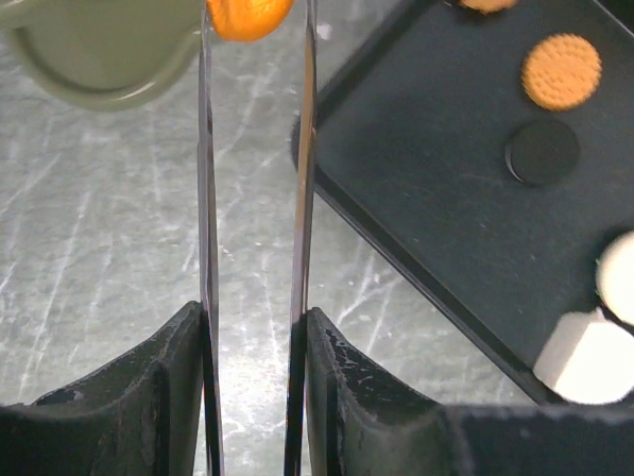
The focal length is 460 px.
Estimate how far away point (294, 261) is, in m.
0.360
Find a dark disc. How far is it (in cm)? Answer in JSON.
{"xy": [542, 148], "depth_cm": 31.4}
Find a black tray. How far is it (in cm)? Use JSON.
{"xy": [492, 241], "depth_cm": 33.8}
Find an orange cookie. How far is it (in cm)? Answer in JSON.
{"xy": [561, 69], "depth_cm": 30.9}
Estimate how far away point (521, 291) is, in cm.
33.9
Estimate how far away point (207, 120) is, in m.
0.355
